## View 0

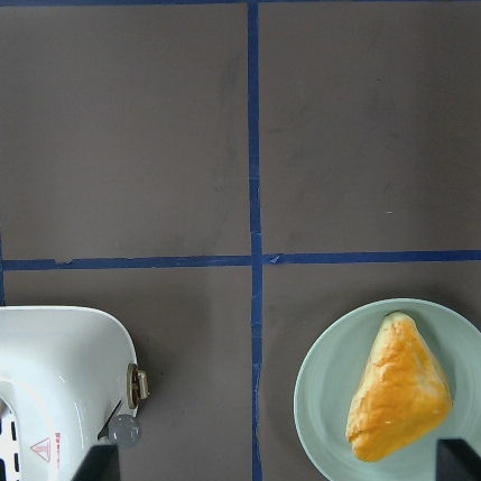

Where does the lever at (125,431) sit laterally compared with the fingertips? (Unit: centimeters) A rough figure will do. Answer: Measured sideways from the fingers, the position of the lever at (125,431) is 9 cm left.
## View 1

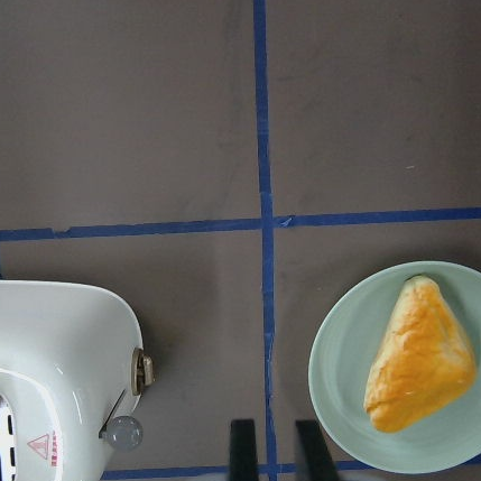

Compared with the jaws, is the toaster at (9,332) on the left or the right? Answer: To grasp the toaster at (9,332), the jaws have to slide left.
